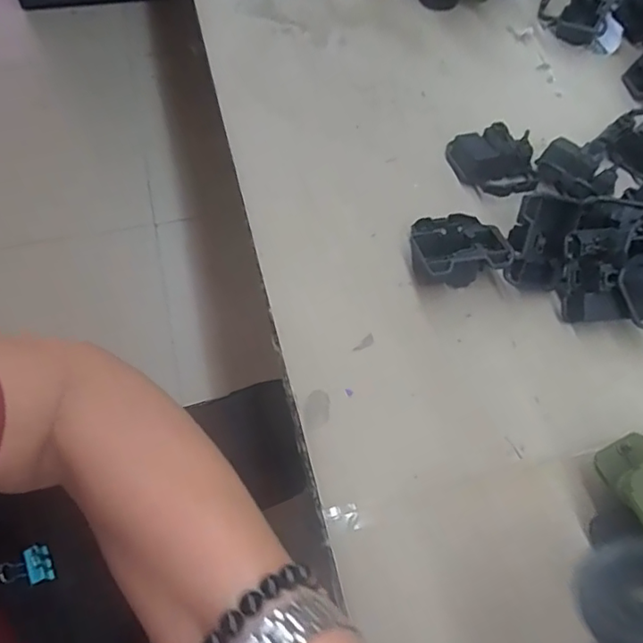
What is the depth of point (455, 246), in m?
0.422
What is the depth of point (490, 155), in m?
0.476
